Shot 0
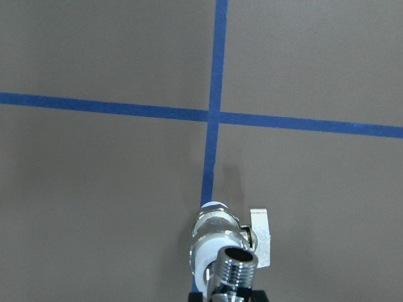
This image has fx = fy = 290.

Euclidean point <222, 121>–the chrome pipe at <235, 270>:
14.6 centimetres.
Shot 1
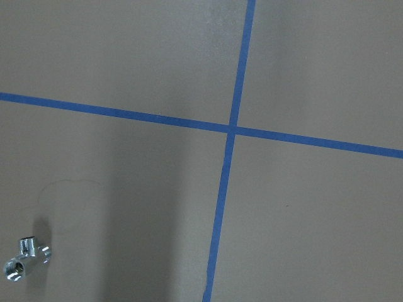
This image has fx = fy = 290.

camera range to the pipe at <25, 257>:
33.3 centimetres.
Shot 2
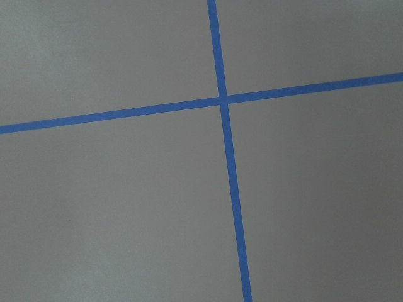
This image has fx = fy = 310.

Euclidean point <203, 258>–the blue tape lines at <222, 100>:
18.7 centimetres.
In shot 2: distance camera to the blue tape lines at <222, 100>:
36.6 centimetres.
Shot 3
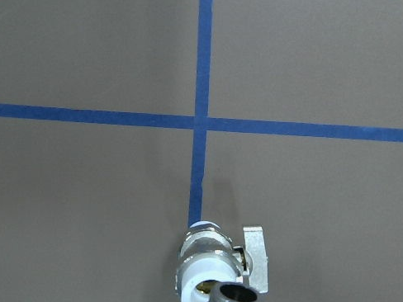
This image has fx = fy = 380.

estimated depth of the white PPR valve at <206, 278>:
20.8 centimetres.
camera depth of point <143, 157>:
29.7 centimetres.
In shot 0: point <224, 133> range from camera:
26.0 centimetres.
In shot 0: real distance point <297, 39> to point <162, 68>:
11.8 centimetres.
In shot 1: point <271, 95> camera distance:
37.5 centimetres.
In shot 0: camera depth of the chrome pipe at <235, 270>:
13.9 centimetres.
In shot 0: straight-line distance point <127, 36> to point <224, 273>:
20.6 centimetres.
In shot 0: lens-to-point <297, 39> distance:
24.9 centimetres.
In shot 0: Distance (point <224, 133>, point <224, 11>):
10.3 centimetres.
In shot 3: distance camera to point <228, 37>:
28.9 centimetres.
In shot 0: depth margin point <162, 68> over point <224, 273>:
11.3 centimetres.
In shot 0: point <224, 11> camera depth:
24.7 centimetres.
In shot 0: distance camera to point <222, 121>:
25.9 centimetres.
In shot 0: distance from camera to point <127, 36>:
25.0 centimetres.
